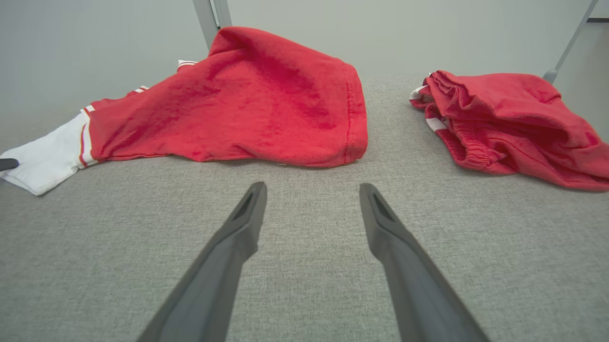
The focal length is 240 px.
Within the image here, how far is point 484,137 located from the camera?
19.2 cm

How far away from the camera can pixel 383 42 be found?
63.2cm

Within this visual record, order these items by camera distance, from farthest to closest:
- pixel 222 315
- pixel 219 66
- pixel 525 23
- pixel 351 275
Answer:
pixel 525 23, pixel 219 66, pixel 351 275, pixel 222 315

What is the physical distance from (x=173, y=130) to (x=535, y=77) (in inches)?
15.51

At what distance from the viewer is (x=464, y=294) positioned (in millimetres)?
132

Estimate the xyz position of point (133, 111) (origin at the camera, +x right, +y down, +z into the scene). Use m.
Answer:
(-0.165, -0.056, 0.225)

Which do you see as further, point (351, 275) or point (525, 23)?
point (525, 23)

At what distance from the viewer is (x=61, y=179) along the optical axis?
219 mm

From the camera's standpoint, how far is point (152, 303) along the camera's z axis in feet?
0.458

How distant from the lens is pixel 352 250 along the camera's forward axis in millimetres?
155

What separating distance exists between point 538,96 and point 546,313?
0.230 m

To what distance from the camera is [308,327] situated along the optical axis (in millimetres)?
127

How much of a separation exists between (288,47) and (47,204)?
0.261m

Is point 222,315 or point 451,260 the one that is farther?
point 451,260

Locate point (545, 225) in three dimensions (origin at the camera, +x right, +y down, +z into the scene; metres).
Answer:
(0.174, 0.041, 0.161)

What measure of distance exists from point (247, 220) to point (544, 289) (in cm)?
17.8

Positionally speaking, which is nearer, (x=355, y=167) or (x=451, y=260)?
(x=451, y=260)

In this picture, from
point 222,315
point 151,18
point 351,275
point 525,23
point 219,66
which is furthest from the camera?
point 525,23

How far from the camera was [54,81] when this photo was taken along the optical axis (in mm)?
640

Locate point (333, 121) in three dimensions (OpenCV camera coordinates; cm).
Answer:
(2.9, -4.5, 22.1)

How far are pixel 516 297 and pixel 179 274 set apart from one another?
20.6 centimetres

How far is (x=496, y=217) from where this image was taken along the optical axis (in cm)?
16.8

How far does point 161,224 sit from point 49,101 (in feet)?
2.847
